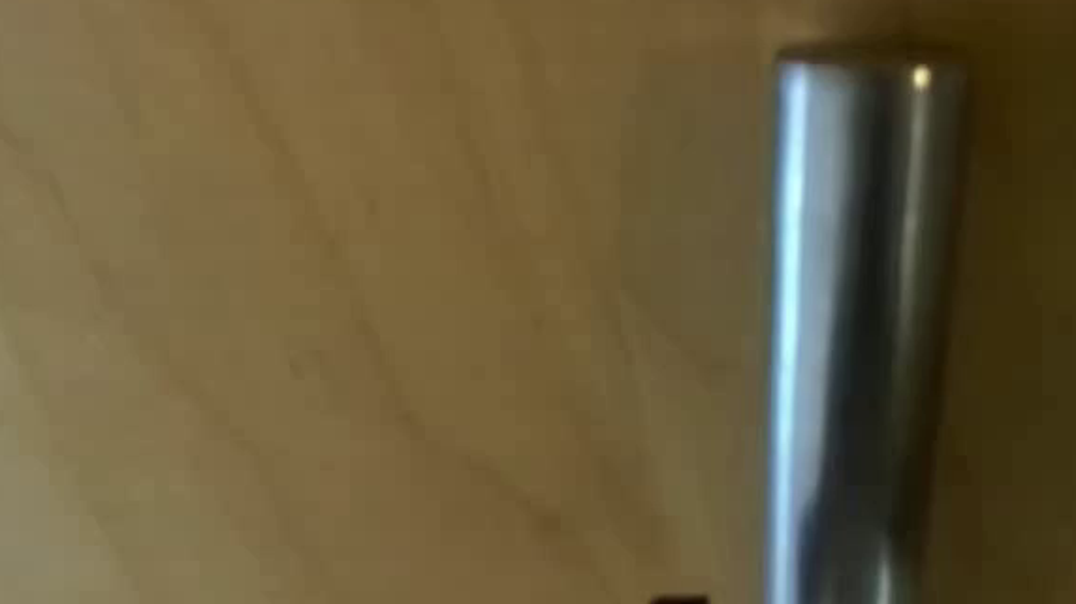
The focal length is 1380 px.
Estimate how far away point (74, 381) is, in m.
0.193
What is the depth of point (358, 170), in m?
0.172
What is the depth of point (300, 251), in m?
0.179
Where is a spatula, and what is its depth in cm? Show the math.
Position in the image: (853, 465)
Edge pixels: (767, 467), (929, 474)
Apparent size = √((929 - 767)² + (474 - 467)²) = 162 px
True size ≈ 2.0 cm
Depth = focal length × true size / apparent size = 1380 × 2.0 / 162 = 17.0 cm
